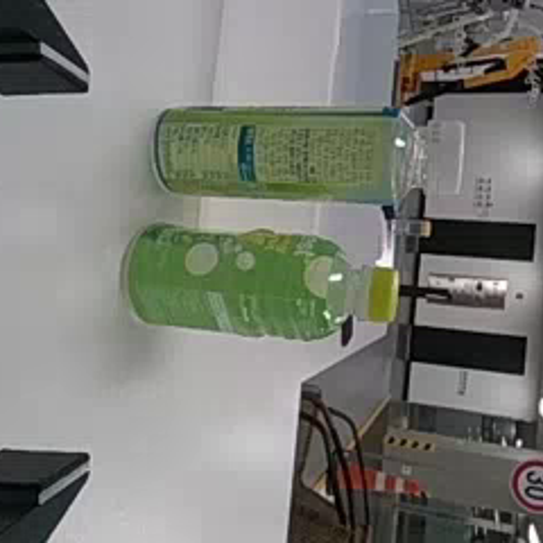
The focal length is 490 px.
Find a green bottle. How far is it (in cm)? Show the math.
Location: (261, 283)
Edge pixels: (123, 272), (396, 295)
Span in the image = √((396 - 123)² + (295 - 272)²) = 274 px
Actual span ≈ 14.4 cm
Depth = focal length · actual span / span in the image = 490 · 14.4 / 274 = 25.8 cm
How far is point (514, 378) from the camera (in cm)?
701.9
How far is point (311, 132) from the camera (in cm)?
24.6
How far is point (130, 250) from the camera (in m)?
0.264
